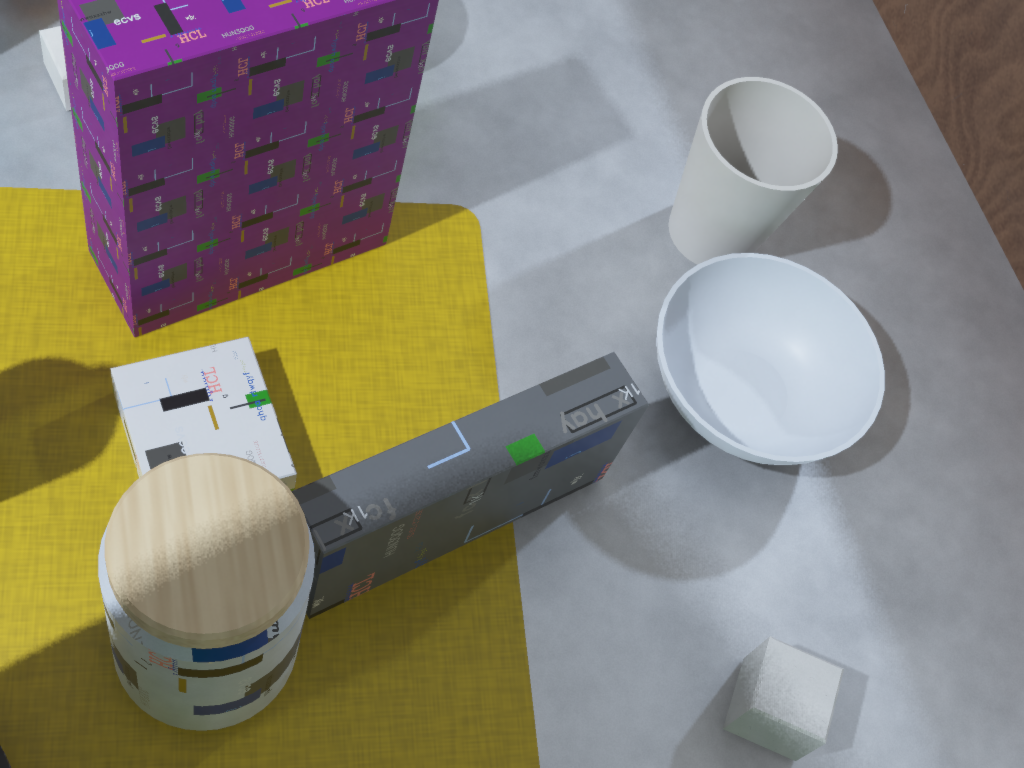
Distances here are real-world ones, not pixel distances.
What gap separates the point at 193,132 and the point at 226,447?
0.17 metres

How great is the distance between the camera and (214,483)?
54.8 cm

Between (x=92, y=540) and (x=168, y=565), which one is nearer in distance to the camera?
(x=168, y=565)

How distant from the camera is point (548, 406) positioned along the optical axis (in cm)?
65.0

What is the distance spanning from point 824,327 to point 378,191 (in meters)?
0.28

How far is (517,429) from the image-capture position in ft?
2.10

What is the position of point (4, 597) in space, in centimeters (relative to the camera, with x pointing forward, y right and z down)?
(64.3, -24.7, 10.4)

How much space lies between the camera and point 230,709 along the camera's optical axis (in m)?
0.60

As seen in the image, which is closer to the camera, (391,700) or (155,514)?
(155,514)

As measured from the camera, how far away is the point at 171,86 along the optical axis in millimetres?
565

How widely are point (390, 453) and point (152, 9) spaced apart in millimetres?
222

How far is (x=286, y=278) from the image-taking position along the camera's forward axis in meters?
0.76

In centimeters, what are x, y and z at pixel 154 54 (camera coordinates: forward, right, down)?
(55.3, -15.0, -13.8)

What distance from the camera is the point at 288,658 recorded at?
1.976 feet

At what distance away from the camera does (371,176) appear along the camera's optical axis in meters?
0.71

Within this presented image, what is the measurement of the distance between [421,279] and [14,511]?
26.0cm
